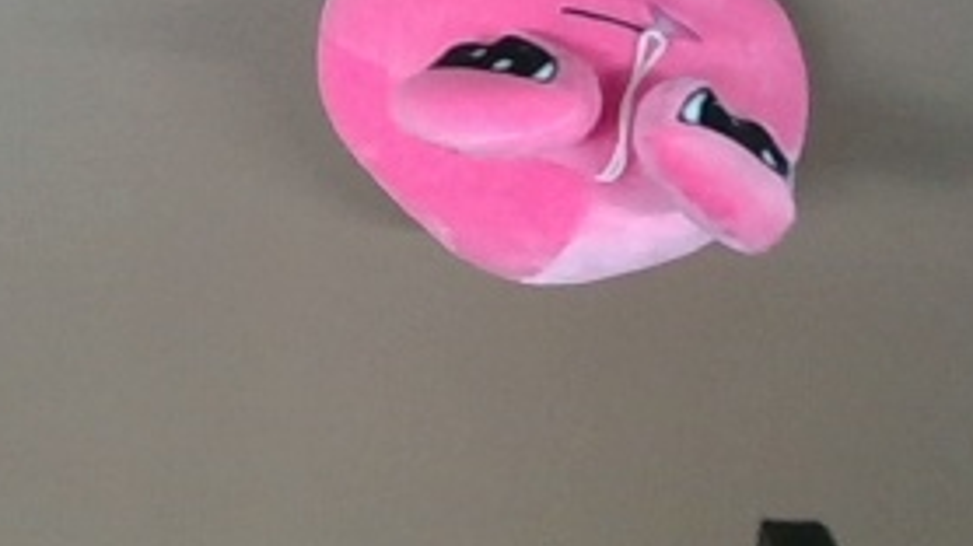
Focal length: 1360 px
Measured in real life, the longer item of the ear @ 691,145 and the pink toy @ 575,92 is the pink toy.
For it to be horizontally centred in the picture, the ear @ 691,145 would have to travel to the left.
